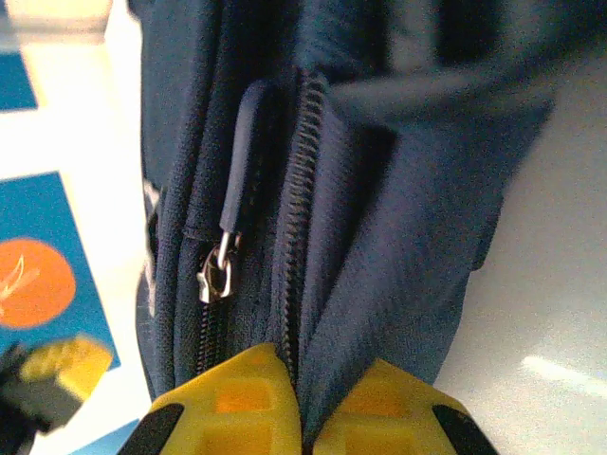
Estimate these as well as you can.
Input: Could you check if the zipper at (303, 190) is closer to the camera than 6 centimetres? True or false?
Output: False
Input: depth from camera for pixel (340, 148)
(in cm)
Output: 6.9 centimetres
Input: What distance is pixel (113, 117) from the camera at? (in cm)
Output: 71.1 centimetres
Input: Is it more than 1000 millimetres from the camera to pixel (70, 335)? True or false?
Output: False
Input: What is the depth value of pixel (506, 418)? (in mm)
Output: 156 millimetres
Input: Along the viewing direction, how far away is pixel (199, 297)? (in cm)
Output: 10.2 centimetres
